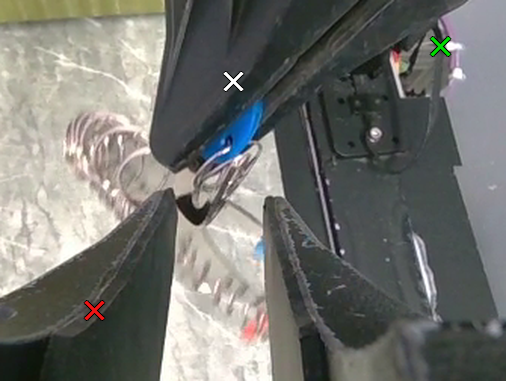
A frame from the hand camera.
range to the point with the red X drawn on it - 7.8 centimetres
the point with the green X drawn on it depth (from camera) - 54.2 centimetres
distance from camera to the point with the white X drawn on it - 12.2 centimetres
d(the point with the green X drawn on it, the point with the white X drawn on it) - 47.0 centimetres
